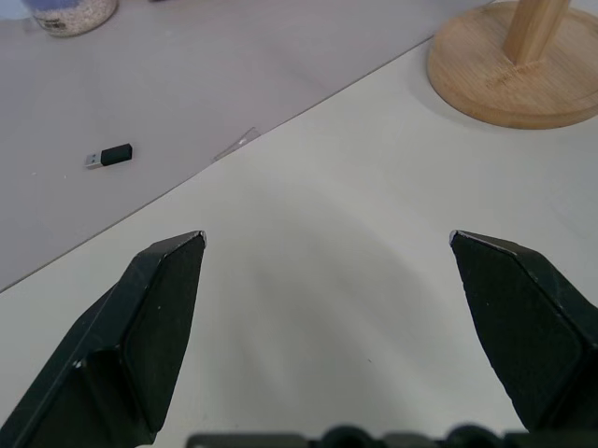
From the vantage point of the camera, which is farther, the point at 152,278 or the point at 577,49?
the point at 577,49

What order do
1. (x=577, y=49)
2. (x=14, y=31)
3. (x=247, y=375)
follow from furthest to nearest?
(x=14, y=31), (x=577, y=49), (x=247, y=375)

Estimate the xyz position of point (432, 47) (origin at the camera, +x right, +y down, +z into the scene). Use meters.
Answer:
(0.096, -0.129, 0.263)

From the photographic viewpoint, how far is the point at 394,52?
0.904 ft

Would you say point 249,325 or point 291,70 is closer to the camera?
point 249,325

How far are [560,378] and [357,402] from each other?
10.2cm

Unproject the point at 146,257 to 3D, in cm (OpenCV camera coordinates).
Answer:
(-3.2, 0.7, 7.6)

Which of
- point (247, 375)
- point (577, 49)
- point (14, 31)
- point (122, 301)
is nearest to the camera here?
point (122, 301)

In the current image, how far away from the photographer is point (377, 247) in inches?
7.52

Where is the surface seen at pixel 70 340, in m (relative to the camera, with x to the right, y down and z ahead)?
(-0.038, 0.019, 0.060)

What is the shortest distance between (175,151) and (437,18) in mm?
228

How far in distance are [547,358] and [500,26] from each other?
0.904 ft

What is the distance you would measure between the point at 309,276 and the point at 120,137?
0.173 meters

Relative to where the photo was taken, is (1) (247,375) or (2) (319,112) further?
(2) (319,112)

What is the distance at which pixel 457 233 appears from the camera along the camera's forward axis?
101 mm

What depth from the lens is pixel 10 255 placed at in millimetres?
217

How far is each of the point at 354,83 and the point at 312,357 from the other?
0.191m

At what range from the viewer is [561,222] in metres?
0.182

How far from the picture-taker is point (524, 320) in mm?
71

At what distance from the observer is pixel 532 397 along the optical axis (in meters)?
0.069

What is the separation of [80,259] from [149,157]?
0.078m

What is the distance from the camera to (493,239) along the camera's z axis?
90 millimetres

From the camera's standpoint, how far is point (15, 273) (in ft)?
0.687
